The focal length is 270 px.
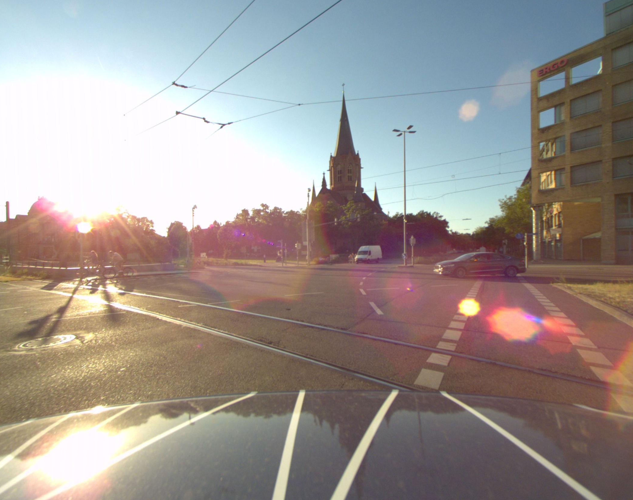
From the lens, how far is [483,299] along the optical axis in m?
9.05

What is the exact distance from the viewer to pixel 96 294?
11.2 meters

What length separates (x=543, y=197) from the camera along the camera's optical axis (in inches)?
1279

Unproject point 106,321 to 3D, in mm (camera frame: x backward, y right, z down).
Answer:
(-6706, -5375, 1817)

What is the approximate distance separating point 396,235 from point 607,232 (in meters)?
49.7

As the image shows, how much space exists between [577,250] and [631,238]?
1142 centimetres

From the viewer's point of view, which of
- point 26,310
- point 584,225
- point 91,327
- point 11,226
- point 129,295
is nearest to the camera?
point 91,327

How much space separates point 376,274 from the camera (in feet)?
65.1

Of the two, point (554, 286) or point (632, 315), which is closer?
point (632, 315)

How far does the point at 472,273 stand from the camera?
16.2 meters

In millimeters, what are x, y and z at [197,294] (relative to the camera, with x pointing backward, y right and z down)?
(-10558, -4746, 1760)

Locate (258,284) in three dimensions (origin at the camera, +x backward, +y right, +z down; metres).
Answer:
(-13.94, -3.04, 1.77)

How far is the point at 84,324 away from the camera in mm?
6349

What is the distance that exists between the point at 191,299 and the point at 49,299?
581 centimetres

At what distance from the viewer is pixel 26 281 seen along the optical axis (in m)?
17.2

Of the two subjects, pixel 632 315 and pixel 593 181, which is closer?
pixel 632 315

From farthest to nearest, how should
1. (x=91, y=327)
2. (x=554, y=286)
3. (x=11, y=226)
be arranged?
(x=11, y=226), (x=554, y=286), (x=91, y=327)

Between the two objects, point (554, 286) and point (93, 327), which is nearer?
point (93, 327)

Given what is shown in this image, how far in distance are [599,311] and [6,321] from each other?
49.0 feet

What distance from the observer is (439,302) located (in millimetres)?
8548

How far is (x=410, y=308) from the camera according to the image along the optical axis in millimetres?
7613

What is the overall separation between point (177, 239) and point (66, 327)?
50598mm

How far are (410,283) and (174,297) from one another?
1088 cm
